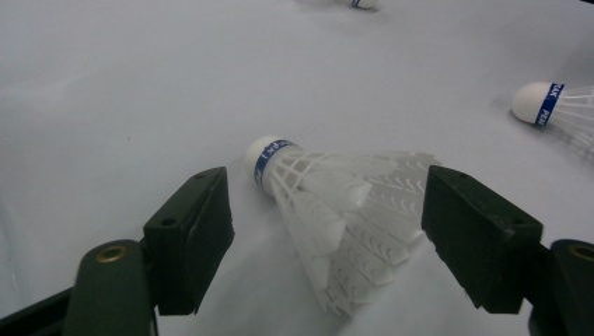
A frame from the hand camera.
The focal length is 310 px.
Question: In this picture, how far from the camera is the shuttlecock near (x=329, y=216) in millimetres? Just the number.
Answer: 88

Question: How far does pixel (x=498, y=248) sit from the shuttlecock near (x=329, y=216) in millimetres? Just the number.
Answer: 41

Question: Need to know the nearer one: pixel (x=108, y=17) or pixel (x=498, y=248).
Answer: pixel (x=498, y=248)

Question: Distance of pixel (x=464, y=255) relative to pixel (x=196, y=140) in millimetres? Just the number.
Answer: 139

Question: I need to know if pixel (x=219, y=27) is closer than 400 mm to the camera.
Answer: Yep.

Question: What's nearer the camera in this picture, pixel (x=464, y=255) or pixel (x=545, y=164)?
Answer: pixel (x=464, y=255)

